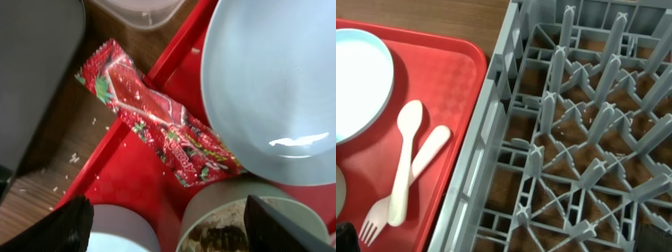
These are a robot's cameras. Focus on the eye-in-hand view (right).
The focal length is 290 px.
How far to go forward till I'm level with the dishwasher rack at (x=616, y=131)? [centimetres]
23.1 cm.
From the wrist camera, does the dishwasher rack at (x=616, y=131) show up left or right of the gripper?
Right.
